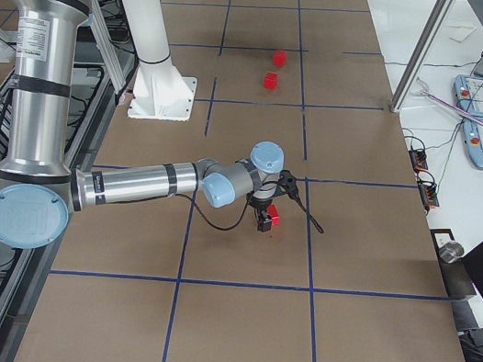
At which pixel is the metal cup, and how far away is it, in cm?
(450, 252), 108.6 cm
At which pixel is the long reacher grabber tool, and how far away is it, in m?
(445, 103), 1.620 m
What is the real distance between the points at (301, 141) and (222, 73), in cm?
53.0
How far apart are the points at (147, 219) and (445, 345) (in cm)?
95.9
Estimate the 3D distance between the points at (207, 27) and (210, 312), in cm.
148.3
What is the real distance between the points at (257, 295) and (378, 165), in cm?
67.4
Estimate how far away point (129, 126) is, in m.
1.396
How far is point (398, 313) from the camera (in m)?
0.969
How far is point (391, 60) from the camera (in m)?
1.827
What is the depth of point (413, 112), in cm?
159.3
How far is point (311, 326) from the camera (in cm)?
95.0
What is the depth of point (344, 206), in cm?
118.0
